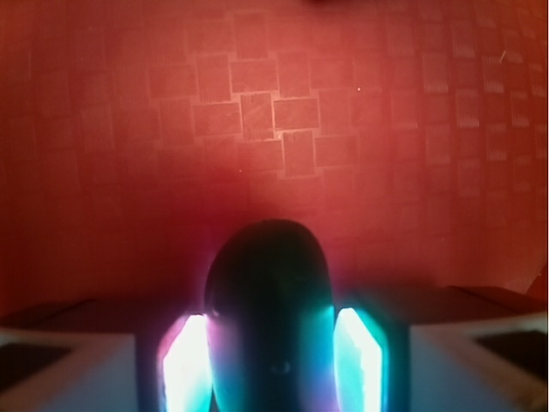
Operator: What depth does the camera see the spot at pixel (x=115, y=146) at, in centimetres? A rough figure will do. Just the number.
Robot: 6
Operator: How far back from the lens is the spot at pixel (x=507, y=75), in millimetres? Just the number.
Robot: 62
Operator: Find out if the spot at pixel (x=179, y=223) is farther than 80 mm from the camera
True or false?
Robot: false
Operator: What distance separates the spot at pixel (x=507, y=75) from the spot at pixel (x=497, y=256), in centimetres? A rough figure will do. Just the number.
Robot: 4
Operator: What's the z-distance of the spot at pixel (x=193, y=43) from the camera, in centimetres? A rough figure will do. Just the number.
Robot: 5
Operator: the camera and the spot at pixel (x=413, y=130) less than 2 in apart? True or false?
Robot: false
